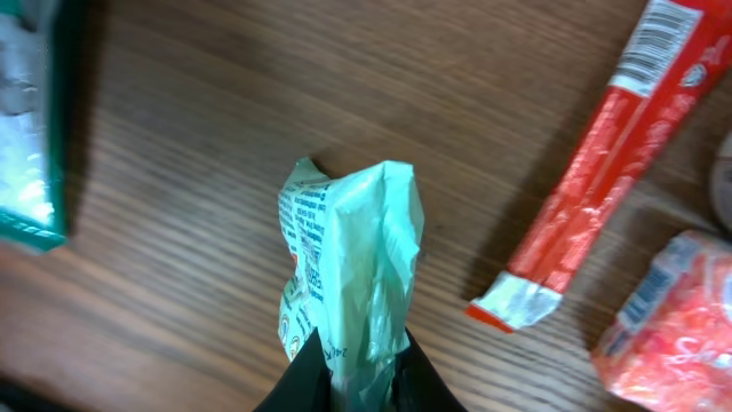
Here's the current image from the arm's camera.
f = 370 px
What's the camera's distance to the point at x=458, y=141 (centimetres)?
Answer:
The point at x=458, y=141 sits about 16.1 centimetres away.
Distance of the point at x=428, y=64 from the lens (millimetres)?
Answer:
Its depth is about 154 millimetres.
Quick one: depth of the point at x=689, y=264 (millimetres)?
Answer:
About 141 millimetres from the camera.
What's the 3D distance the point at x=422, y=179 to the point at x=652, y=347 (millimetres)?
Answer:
I get 115 millimetres.
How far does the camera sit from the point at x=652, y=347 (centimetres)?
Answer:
That's 14.7 centimetres.
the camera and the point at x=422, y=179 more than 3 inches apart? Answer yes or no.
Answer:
Yes.
